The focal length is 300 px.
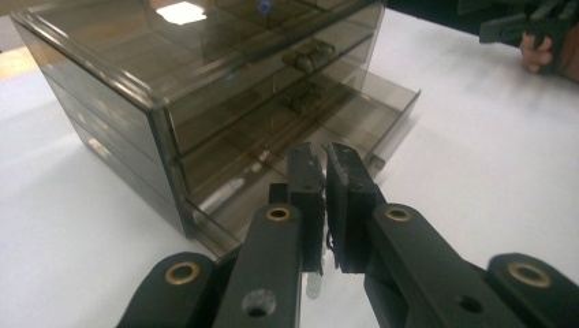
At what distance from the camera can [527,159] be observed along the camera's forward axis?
273 mm

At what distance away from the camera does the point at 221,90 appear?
0.147m

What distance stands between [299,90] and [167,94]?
0.110 metres

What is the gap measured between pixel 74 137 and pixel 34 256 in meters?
0.108

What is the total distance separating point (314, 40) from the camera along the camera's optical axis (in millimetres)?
194

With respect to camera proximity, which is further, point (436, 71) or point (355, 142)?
point (436, 71)

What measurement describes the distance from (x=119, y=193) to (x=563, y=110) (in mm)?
460

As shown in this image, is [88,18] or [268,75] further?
[88,18]

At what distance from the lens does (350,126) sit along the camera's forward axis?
0.925 ft

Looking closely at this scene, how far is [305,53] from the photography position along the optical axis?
0.193m

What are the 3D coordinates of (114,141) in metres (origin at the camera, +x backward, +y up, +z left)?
(-0.174, 0.013, 0.104)

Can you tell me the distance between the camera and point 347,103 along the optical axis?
0.306 metres

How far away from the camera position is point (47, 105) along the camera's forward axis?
27.0 cm

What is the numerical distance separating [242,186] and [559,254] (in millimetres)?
228

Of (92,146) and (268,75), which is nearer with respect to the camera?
(268,75)

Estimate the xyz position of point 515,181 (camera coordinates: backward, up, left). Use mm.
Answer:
(-252, -14, -194)

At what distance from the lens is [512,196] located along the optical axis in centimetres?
24.0
